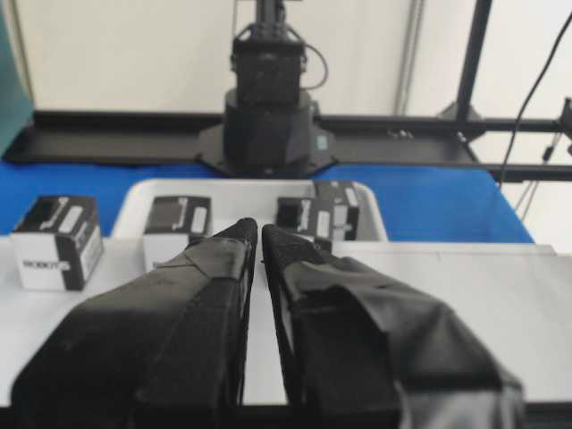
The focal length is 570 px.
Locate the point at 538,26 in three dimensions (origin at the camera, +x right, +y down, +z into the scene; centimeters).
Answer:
(75.4, -53.0, 162.1)

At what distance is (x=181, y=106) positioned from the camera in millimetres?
1684

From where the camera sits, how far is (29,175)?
0.77 meters

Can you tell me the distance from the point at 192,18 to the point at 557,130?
0.97 metres

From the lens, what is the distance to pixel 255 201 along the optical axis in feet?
2.27

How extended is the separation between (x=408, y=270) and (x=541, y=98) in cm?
152.9

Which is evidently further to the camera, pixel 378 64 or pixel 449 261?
pixel 378 64

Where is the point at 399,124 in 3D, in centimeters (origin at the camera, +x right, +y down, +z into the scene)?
(20.5, -14.2, 93.7)

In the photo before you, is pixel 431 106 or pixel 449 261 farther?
pixel 431 106

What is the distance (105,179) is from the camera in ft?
2.52

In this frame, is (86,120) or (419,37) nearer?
(86,120)

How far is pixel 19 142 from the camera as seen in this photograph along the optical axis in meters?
0.84

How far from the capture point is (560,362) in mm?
395

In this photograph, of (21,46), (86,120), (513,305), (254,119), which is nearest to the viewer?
(513,305)

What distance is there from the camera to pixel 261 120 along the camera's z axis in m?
0.76

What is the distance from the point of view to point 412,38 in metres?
1.59

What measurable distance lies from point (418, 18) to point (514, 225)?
1.04 metres

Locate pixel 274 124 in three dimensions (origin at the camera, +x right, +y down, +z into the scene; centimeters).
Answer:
(-0.1, -11.5, 75.9)

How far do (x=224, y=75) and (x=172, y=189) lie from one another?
3.280ft

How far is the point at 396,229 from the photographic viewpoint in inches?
26.35

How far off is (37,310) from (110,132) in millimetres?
500

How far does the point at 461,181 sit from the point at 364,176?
133mm

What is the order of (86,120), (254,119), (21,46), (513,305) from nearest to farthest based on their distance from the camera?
(513,305) → (254,119) → (86,120) → (21,46)
